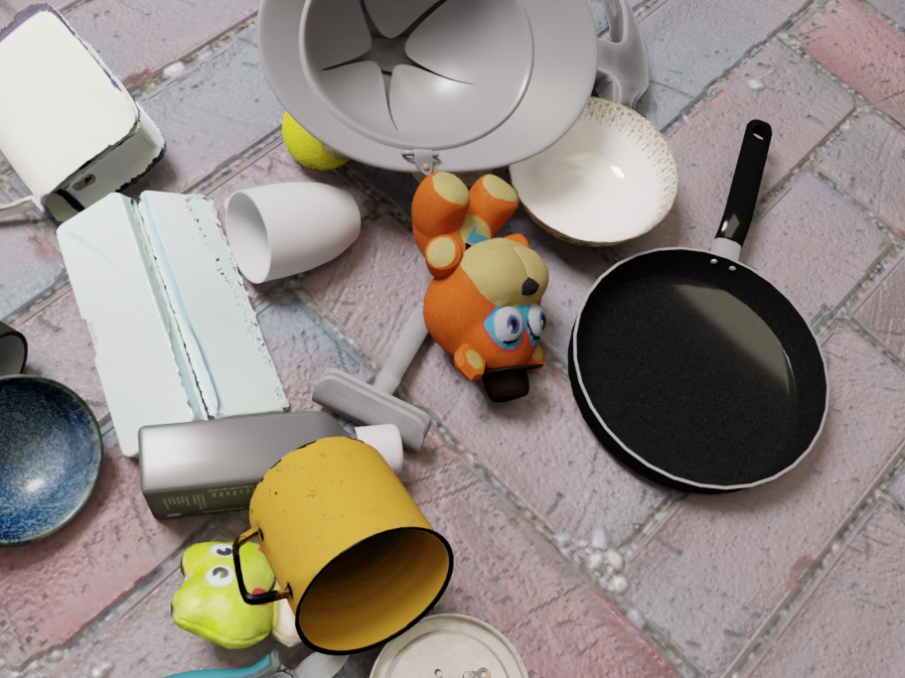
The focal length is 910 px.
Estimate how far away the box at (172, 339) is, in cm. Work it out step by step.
Edge pixels: (120, 193), (191, 422)
Physical size ~ 18.0 cm
Size in pixels = sqrt((191 - 120)**2 + (422 - 193)**2) = 240 px
Distance = focal length * physical size / size in pixels = 910 * 18.0 / 240 = 68.2 cm
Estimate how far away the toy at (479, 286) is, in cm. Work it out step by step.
Edge pixels: (485, 174), (508, 401)
Physical size ~ 17.4 cm
Size in pixels = sqrt((508 - 485)**2 + (401 - 174)**2) = 228 px
Distance = focal length * physical size / size in pixels = 910 * 17.4 / 228 = 69.4 cm
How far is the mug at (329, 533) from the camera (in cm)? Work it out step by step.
Edge pixels: (273, 466), (401, 634)
Physical size ~ 12.9 cm
Size in pixels = sqrt((401 - 273)**2 + (634 - 466)**2) = 211 px
Distance = focal length * physical size / size in pixels = 910 * 12.9 / 211 = 55.6 cm
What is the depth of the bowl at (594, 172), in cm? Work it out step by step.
Edge pixels: (543, 229), (660, 131)
Physical size ~ 12.8 cm
Size in pixels = sqrt((660 - 543)**2 + (229 - 131)**2) = 153 px
Distance = focal length * physical size / size in pixels = 910 * 12.8 / 153 = 76.1 cm
